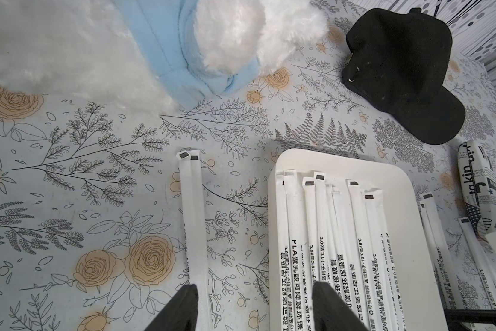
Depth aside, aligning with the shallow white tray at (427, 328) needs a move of 0.189 m to the right and 0.147 m down.
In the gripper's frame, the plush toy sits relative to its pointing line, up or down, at 0.096 m up.
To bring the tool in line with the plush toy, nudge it left.
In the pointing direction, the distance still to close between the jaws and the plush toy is 0.105 m.
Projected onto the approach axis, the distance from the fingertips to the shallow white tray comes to 0.063 m.
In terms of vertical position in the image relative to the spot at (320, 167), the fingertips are further down.
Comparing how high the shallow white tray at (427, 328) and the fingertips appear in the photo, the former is lower.
